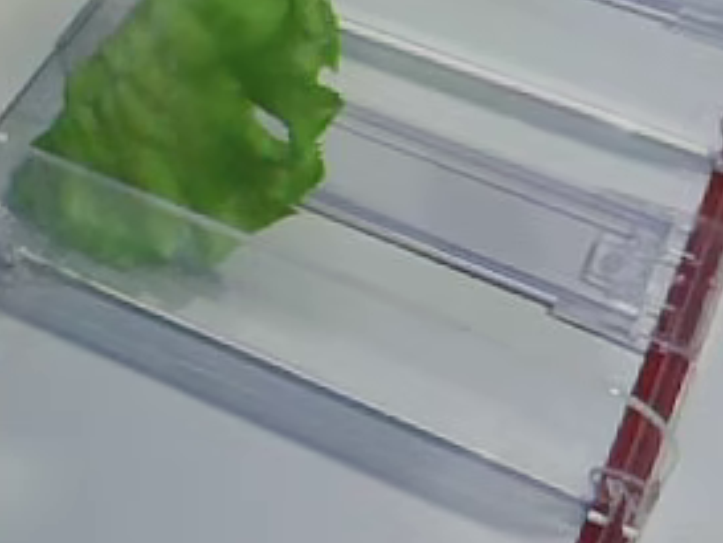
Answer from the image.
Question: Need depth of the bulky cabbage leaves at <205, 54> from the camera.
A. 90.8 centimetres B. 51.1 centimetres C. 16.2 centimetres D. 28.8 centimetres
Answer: D

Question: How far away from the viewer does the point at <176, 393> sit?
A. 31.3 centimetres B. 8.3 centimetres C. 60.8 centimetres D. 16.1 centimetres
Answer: A

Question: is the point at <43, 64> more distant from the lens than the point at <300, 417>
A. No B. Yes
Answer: B

